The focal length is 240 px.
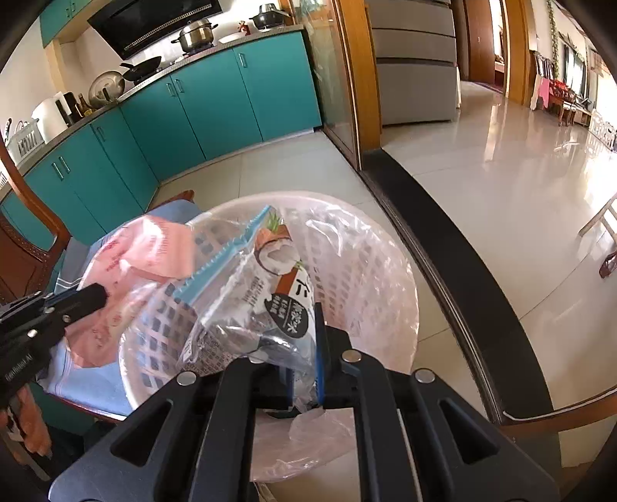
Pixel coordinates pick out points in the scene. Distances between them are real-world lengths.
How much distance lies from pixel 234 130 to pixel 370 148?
0.893 m

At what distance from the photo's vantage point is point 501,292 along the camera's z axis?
55.5 cm

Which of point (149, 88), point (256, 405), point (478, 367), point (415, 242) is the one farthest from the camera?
point (149, 88)

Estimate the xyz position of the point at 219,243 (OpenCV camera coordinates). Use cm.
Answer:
(-10.3, -0.9, 27.4)

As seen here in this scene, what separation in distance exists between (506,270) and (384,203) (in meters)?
0.564

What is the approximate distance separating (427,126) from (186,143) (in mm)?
1721

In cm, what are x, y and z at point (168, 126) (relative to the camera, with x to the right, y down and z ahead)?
(-91.4, -82.5, 123.5)

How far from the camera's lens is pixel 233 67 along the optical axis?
3.526ft

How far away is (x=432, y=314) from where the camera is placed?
23.60 inches

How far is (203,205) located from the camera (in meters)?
1.217

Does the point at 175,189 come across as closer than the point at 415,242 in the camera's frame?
No

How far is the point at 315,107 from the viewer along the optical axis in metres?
1.400

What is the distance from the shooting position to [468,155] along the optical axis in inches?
43.67

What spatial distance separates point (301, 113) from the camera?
141.8cm

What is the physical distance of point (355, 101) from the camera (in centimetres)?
83.4

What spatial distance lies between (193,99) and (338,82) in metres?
0.910

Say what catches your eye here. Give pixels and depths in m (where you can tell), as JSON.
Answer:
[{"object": "dark door sill", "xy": [444, 232], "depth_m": 0.756}, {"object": "carved wooden chair", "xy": [23, 239]}, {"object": "blue zip strip", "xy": [221, 262]}, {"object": "pink wrapper", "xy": [150, 251]}]

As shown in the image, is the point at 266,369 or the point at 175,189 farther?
the point at 175,189
